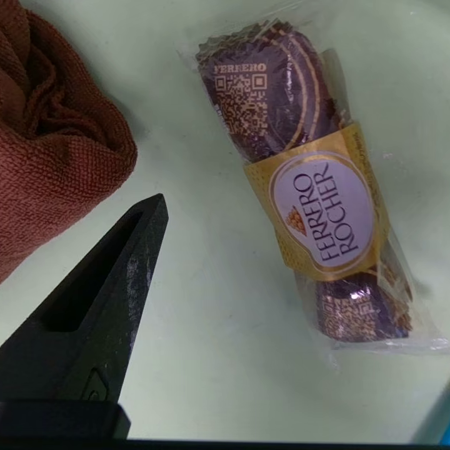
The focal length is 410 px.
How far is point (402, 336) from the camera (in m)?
0.146
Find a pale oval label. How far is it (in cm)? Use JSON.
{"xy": [320, 195], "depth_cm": 12.0}
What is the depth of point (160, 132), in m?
0.157
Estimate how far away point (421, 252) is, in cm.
15.8
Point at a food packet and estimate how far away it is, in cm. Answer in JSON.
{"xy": [292, 129], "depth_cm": 11.7}
